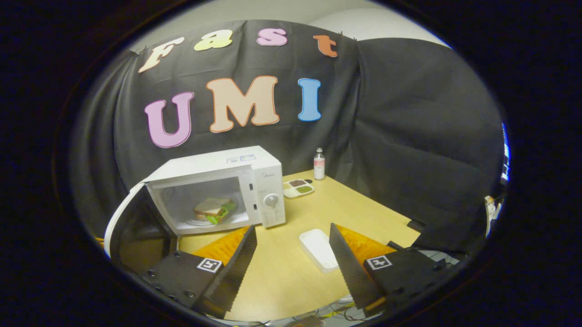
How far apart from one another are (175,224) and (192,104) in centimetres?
60.3

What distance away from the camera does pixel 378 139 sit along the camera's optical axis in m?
0.868

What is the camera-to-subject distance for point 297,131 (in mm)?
830

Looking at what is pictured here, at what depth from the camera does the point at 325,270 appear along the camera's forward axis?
268 mm

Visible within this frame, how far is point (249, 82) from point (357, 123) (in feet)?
2.675

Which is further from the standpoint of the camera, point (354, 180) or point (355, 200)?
point (354, 180)

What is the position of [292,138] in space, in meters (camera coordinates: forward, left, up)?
(0.833, -0.016, 0.196)

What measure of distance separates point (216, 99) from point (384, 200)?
1.314m

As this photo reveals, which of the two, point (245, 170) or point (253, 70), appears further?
point (253, 70)

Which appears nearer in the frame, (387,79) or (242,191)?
(242,191)

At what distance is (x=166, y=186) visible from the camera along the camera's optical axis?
0.299 metres

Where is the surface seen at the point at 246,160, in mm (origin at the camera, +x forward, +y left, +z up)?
(423, 128, 27)

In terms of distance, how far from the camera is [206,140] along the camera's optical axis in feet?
2.079

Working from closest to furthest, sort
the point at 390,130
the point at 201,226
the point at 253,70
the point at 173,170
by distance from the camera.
the point at 173,170 → the point at 201,226 → the point at 253,70 → the point at 390,130

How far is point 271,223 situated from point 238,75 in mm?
765

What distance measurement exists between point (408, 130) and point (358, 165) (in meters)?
0.528

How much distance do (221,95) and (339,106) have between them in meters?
0.722

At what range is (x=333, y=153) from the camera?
3.336ft

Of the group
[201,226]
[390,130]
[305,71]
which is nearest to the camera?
[201,226]

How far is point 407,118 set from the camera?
628mm

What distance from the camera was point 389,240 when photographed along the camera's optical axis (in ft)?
1.105

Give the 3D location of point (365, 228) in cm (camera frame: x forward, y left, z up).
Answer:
(42.2, -26.3, -23.4)

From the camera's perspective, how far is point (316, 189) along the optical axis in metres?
0.732
